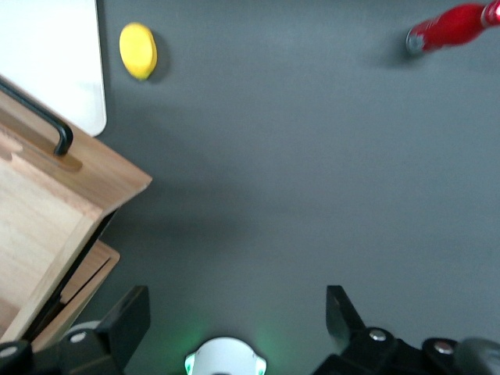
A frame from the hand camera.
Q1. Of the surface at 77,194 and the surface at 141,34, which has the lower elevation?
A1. It's the surface at 141,34.

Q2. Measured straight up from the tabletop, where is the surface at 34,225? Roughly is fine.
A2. It's 26 centimeters up.

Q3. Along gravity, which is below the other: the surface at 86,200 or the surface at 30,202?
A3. The surface at 30,202 is lower.

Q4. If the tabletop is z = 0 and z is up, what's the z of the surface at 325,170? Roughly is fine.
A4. Its height is 0 centimeters.

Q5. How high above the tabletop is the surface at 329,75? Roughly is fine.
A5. Its height is 0 centimeters.

